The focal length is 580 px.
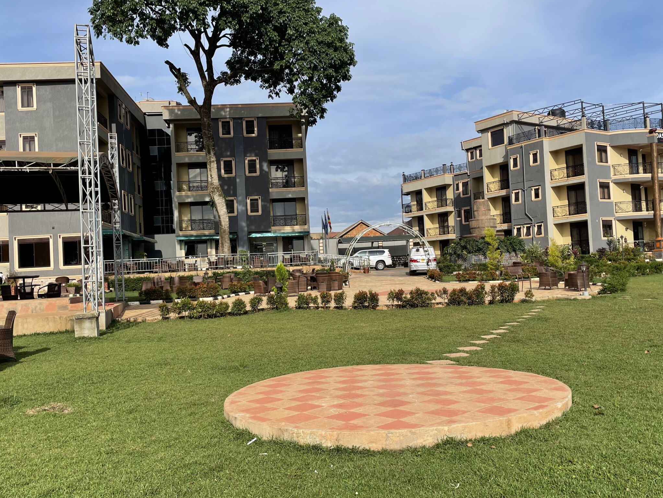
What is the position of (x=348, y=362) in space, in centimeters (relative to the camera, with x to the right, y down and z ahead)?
(23, 159, 804)

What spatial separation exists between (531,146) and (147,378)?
128 ft

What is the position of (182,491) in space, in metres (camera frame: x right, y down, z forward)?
(-0.95, 1.54, 3.64)

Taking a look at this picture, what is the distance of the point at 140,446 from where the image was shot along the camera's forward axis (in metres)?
4.59

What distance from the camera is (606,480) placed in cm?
350

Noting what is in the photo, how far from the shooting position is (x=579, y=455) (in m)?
3.92

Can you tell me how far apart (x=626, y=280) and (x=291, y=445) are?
57.9 feet

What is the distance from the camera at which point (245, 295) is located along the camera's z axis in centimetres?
2196

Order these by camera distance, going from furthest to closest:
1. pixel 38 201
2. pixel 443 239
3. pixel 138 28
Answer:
pixel 443 239
pixel 138 28
pixel 38 201

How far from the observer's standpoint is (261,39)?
2969 cm

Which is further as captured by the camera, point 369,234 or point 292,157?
point 369,234

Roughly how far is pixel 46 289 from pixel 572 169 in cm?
3324

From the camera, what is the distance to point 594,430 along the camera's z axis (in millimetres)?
4433

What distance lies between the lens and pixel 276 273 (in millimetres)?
23297

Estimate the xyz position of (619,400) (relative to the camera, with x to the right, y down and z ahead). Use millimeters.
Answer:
(2645, 1393, 5320)

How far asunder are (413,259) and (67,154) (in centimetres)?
1993

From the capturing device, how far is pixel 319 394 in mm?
5256

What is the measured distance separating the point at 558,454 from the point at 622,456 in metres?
0.41

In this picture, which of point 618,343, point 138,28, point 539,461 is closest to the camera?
point 539,461

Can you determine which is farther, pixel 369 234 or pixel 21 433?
pixel 369 234

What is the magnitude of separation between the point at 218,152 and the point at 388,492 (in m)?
38.7

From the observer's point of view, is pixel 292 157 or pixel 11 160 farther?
pixel 292 157

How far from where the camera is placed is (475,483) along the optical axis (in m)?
3.52
